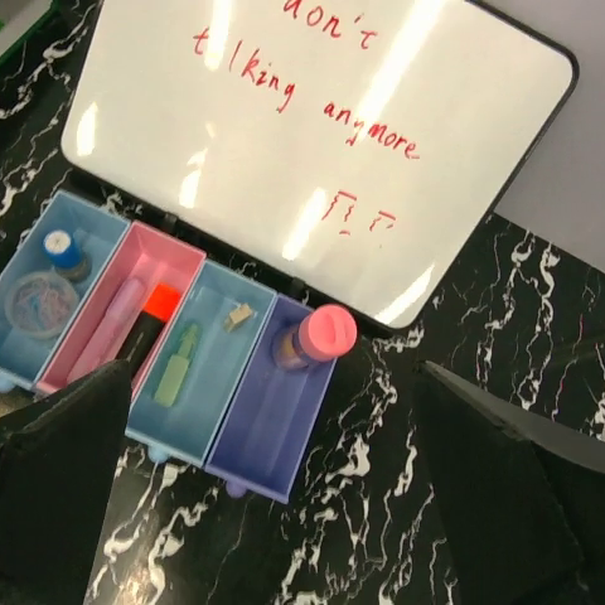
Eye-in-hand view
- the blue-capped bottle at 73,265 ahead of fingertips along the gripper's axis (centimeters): 24.7
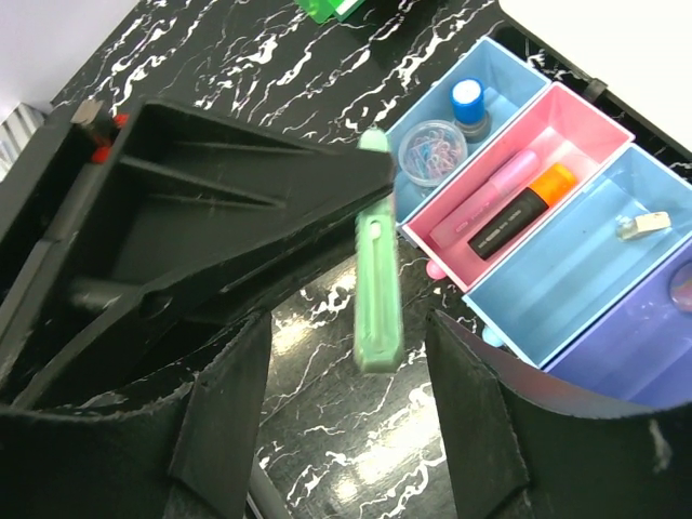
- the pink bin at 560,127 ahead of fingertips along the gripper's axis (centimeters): 25.4
